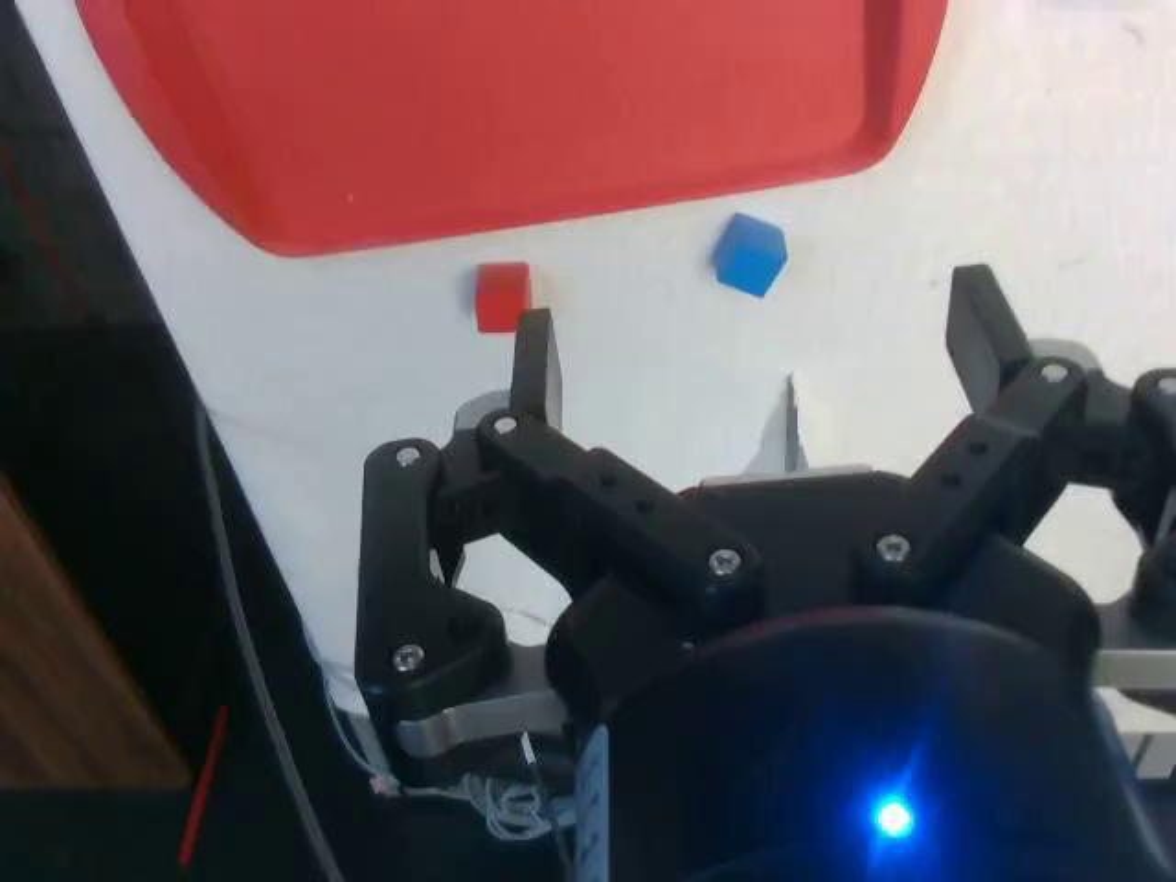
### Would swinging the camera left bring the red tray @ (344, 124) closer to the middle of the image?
yes

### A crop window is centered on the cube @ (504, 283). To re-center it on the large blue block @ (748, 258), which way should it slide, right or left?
right

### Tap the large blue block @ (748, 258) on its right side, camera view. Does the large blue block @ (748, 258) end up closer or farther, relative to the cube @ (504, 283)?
closer

